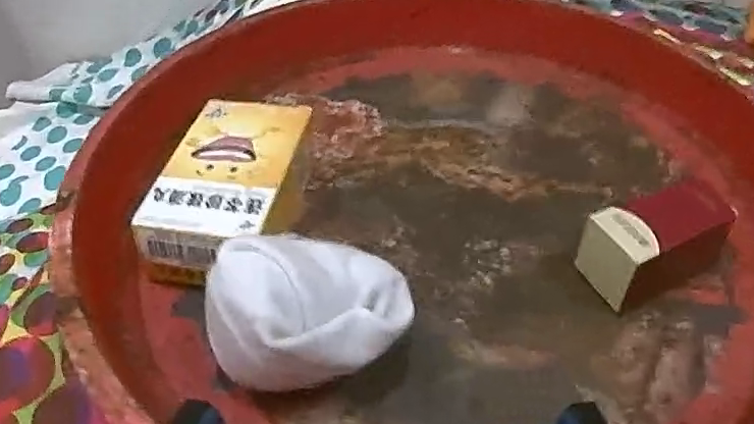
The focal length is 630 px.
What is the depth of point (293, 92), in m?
0.335
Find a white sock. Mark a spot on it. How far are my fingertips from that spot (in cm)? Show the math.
Where the fingertips would meet: pixel (387, 403), depth: about 13.1 cm
White sock: pixel (299, 312), depth: about 17.2 cm
Ahead = object depth - fingertip depth = 17.2 - 13.1 = 4.1 cm
Right of the fingertips: about -2.5 cm
Down from the fingertips: about -1.5 cm
Distance = sqrt(ahead^2 + right^2 + down^2) = sqrt(4.1^2 + (-2.5)^2 + (-1.5)^2) = 5.0 cm
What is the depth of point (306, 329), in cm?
17.2
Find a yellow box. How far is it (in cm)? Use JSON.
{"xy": [231, 178], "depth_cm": 23.5}
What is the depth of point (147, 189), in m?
0.272
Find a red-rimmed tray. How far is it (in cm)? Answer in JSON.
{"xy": [475, 123], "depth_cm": 31.4}
